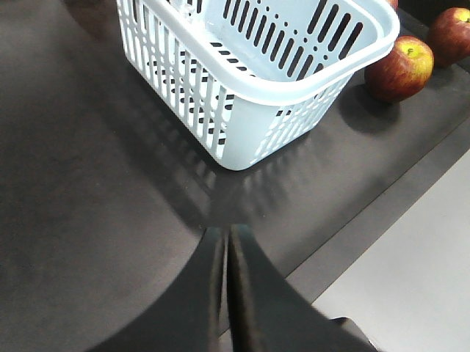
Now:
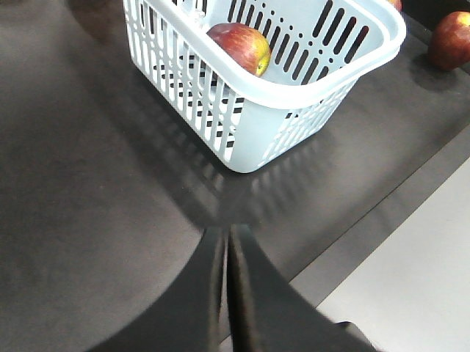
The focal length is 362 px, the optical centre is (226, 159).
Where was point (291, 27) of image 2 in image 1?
[286, 23]
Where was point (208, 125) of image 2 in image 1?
[200, 121]
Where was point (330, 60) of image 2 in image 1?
[325, 57]
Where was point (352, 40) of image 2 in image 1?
[347, 37]
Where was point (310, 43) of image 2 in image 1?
[304, 40]
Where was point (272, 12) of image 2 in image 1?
[267, 8]
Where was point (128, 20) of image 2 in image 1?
[121, 15]
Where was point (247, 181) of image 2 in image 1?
[239, 179]
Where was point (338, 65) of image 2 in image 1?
[333, 62]
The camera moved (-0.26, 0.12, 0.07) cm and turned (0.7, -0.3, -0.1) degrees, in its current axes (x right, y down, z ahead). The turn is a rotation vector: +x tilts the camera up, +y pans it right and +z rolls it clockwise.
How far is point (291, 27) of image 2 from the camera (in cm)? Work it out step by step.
Match in image 1: (286, 23)
Lens distortion: small
Without the rotation = (286, 23) rotated by (-0.7, 0.3, 0.1) degrees = (288, 28)
Disparity in x = 288 − 291 = -3 px, too small to triangulate
Depth by eye ≈ 44.8 cm
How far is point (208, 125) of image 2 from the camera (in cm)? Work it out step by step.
Match in image 1: (200, 121)
Lens distortion: small
Without the rotation = (200, 121) rotated by (-0.7, 0.3, 0.1) degrees = (202, 125)
Disparity in x = 202 − 208 = -6 px, too small to triangulate
Depth by eye ≈ 39.4 cm
